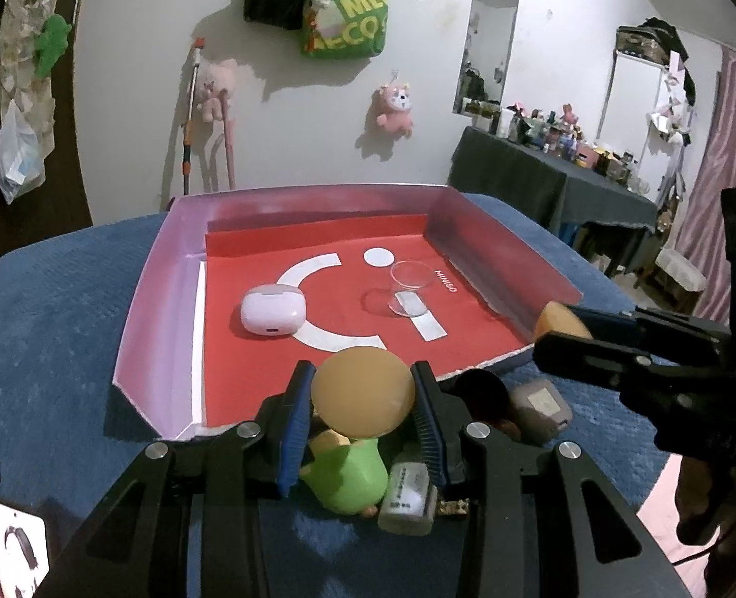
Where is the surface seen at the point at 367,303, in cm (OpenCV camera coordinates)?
(0.0, 0.4, 28.2)

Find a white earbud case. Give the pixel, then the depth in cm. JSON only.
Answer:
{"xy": [272, 312], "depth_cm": 22.7}

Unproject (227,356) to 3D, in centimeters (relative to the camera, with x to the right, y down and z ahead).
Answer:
(-10.4, 4.3, 21.3)

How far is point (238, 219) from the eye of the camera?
0.299 metres

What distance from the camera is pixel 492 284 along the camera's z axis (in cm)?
31.9

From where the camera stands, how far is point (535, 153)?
1.131m

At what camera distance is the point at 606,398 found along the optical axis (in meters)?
0.218

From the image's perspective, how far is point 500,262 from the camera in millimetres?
304

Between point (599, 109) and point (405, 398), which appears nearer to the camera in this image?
point (405, 398)

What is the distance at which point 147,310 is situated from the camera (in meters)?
0.167

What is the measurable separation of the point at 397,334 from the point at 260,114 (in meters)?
1.218

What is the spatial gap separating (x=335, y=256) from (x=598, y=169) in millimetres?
1899

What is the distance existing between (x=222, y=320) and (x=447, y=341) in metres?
0.188

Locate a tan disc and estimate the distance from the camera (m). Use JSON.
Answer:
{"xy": [362, 391], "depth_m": 0.109}

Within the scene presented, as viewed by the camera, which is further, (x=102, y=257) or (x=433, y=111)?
(x=433, y=111)

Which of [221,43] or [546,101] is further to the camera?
[546,101]

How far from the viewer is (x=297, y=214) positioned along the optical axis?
0.321 meters

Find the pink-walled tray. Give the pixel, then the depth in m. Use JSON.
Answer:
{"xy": [152, 321], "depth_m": 0.176}

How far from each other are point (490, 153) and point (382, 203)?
1.191 metres

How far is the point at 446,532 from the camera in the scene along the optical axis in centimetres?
13.8
